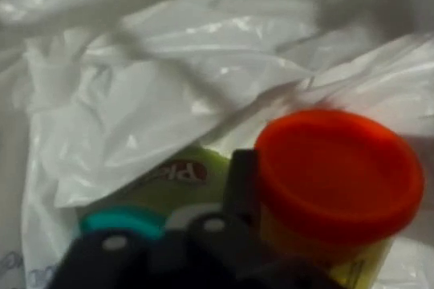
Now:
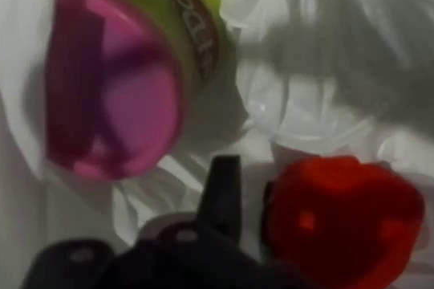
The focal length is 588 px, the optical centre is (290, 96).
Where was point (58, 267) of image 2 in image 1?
on the gripper
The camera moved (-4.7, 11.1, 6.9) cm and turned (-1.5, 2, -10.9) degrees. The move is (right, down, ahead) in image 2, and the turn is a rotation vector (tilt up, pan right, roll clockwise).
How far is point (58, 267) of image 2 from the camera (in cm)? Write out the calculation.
In image 1: it moves with the camera, so can't triangulate
Estimated depth ~ 10.3 cm
